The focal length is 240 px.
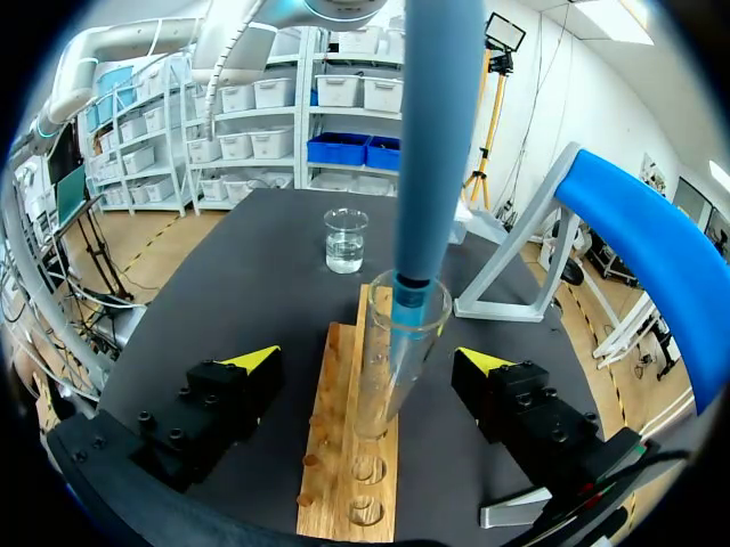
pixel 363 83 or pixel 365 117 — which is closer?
pixel 363 83

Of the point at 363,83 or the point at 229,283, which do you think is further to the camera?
the point at 363,83

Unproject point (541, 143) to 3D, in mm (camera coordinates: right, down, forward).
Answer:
(1778, -1275, 1786)

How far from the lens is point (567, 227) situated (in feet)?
0.728

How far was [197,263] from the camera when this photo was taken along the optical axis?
0.351m

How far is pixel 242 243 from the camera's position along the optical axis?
0.410 metres

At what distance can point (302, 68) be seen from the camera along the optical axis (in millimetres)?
1190

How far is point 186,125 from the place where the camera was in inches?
53.99

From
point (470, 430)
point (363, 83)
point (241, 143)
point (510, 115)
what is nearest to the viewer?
point (470, 430)

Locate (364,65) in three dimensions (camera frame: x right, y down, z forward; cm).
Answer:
(-4.6, -165.1, 147.7)

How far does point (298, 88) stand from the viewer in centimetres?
128.8

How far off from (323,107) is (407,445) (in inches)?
69.19

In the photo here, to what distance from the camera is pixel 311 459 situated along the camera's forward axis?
0.148 metres

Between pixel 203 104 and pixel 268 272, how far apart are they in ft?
6.876

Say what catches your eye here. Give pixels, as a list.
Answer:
- beaker (346, 239)
- rack (341, 480)
- glass test tube (397, 358)

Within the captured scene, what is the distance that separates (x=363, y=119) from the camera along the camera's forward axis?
1.889m

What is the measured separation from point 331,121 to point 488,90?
148.5 centimetres

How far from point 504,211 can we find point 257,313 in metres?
2.549
